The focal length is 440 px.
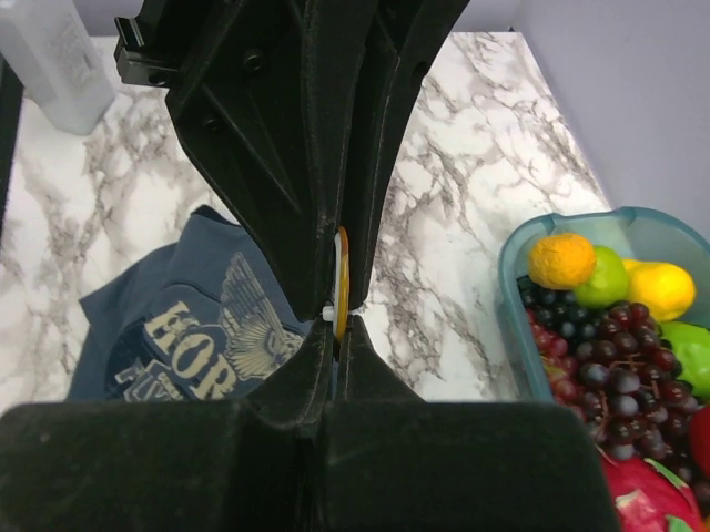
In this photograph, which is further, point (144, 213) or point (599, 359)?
point (144, 213)

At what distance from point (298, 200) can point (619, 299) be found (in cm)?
42.7

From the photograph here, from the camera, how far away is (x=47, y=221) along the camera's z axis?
452mm

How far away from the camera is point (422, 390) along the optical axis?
1.416 feet

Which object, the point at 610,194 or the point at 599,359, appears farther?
the point at 610,194

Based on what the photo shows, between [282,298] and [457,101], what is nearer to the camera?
[282,298]

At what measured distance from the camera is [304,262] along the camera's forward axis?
14.0cm

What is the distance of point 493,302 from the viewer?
1.587 ft

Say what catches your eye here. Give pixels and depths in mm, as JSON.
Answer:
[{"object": "brooch", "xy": [341, 270], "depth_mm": 133}]

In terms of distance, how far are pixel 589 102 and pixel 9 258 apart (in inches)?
28.26

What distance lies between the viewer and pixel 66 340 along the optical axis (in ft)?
1.33

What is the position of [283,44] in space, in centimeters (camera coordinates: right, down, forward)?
(-2.1, -6.2, 12.1)

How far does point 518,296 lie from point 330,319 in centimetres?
30.2

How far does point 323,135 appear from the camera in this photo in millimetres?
114

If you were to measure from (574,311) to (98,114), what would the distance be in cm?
57.5

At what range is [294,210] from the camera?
136mm

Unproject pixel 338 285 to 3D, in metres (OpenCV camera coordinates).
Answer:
(-0.006, 0.005, 0.132)

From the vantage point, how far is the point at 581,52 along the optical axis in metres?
0.59
